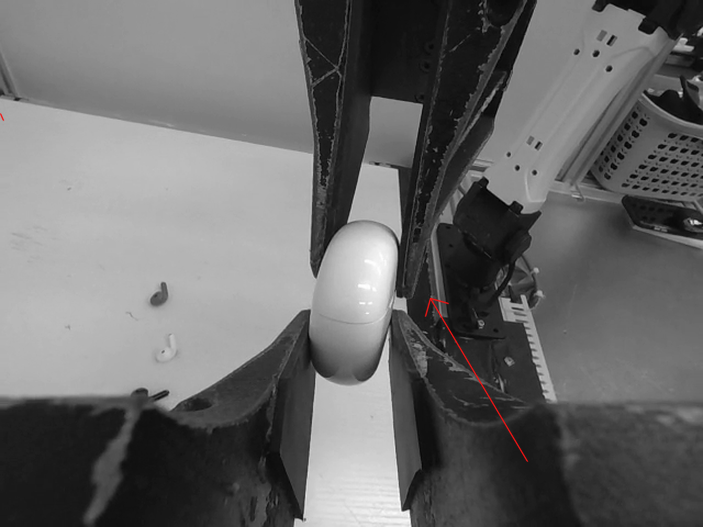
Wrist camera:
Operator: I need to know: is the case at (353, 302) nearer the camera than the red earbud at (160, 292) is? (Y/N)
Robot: Y.
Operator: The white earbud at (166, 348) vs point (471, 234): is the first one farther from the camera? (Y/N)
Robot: N.
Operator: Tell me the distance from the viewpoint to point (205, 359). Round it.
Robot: The depth is 44 cm.
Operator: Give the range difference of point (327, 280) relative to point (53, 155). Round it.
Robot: Around -49 cm, I think.
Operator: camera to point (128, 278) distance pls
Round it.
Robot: That's 48 cm.
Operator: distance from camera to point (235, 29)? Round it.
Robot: The camera is 65 cm from point (235, 29).
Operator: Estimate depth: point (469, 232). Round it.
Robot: Estimated at 50 cm.
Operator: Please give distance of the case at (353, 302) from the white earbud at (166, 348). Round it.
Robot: 38 cm or so.
